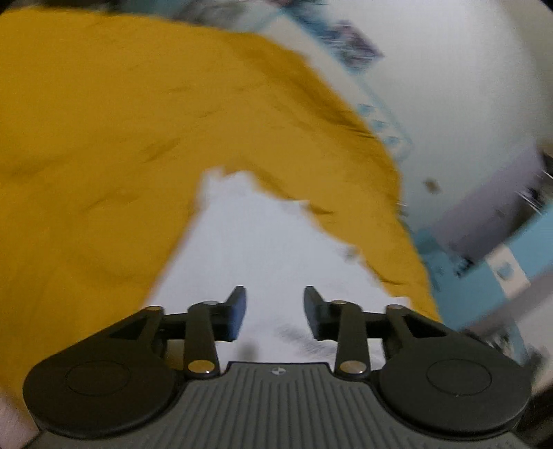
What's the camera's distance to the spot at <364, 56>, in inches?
Its depth is about 64.2 inches.
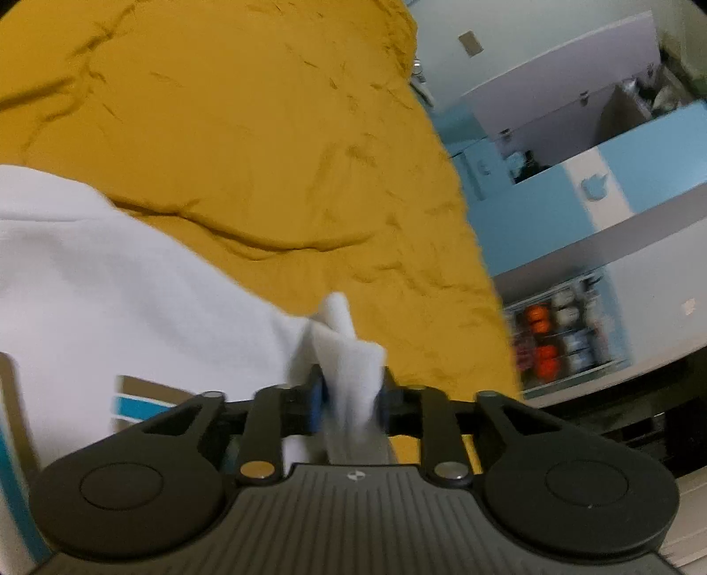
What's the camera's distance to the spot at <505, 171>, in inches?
Its depth is about 65.1 inches.
